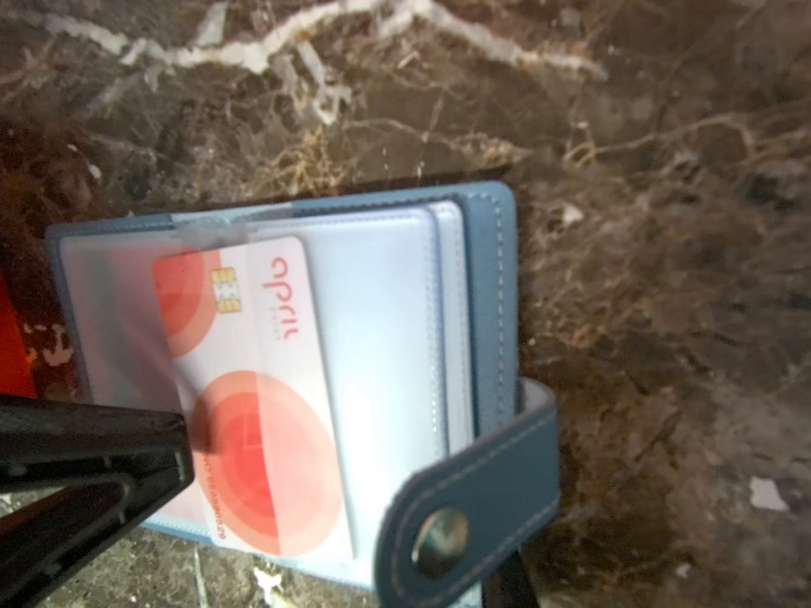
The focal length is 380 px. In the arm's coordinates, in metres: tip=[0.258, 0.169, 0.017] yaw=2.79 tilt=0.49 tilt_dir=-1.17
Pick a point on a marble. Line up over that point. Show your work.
Marble: at (736, 135)
Going straight down, the gripper lands at: (460, 518)
Offset right in the picture ≈ 0.056 m
Offset up in the picture ≈ 0.086 m
Picture right, in the arm's axes = (cos(yaw), sin(yaw)) = (cos(2.79), sin(2.79)) = (-0.939, 0.344)
Picture up, in the arm's axes = (-sin(yaw), cos(yaw)) = (-0.344, -0.939)
Move = offset right · picture right + offset up · picture up = 0.056 · (-0.939, 0.344) + 0.086 · (-0.344, -0.939) = (-0.082, -0.061) m
Goal = tip + move = (0.258, 0.169) + (-0.082, -0.061) = (0.176, 0.108) m
Length of the move = √((-0.082)² + (-0.061)²) = 0.102 m
Already lined up (within 0.02 m)? 0.102 ≥ 0.02, so no
